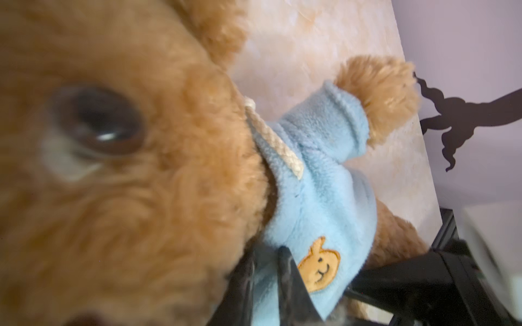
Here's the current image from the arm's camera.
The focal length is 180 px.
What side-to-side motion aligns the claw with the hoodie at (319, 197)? right by 3.1 cm
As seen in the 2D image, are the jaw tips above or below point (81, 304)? above
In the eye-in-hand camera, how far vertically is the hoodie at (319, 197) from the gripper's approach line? up by 2.4 cm
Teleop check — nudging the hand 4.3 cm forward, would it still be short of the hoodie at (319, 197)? no
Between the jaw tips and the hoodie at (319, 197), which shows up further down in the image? the jaw tips
